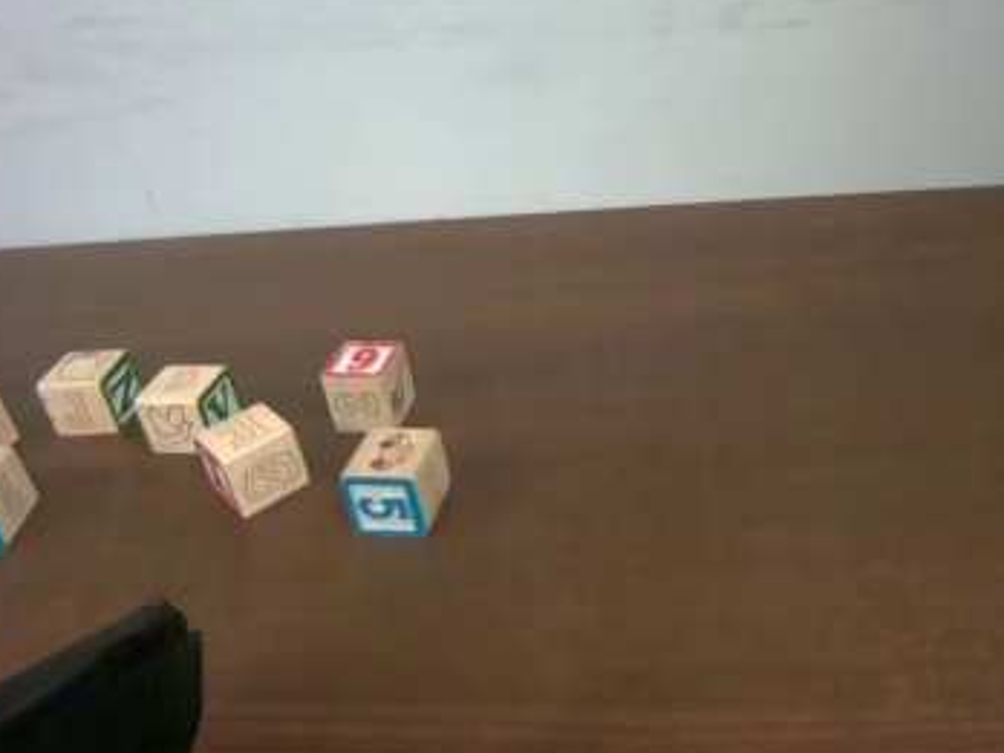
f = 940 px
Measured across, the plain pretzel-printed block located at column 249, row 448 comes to four centimetres.
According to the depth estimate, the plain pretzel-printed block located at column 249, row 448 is thirty-seven centimetres from the camera.
